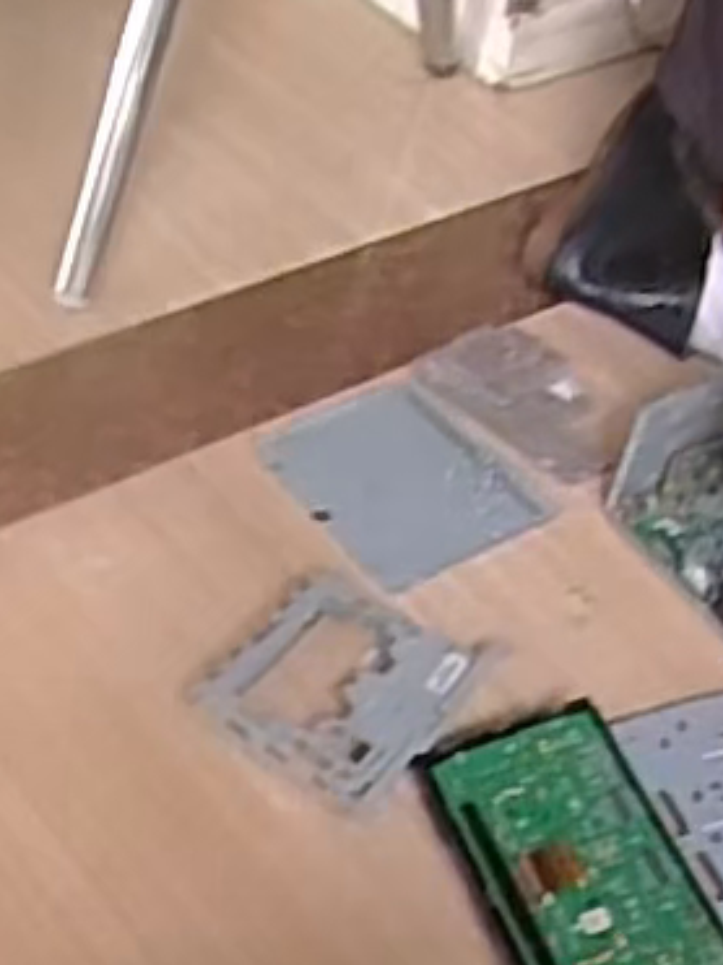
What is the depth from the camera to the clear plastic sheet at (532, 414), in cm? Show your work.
Opposite edges: (431, 352), (605, 475)
Real size across the line of sight ≈ 16.6 cm
Apparent size = √((605 - 431)² + (475 - 352)²) = 213 px
Focal length ≈ 1580 px
Depth = focal length × real size / apparent size = 1580 × 16.6 / 213 = 123.1 cm
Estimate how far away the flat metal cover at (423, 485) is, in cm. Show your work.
Opposite edges: (262, 442), (548, 515)
Real size across the line of sight ≈ 21.4 cm
Apparent size = √((548 - 262)² + (515 - 442)²) = 295 px
Depth = focal length × real size / apparent size = 1580 × 21.4 / 295 = 114.6 cm
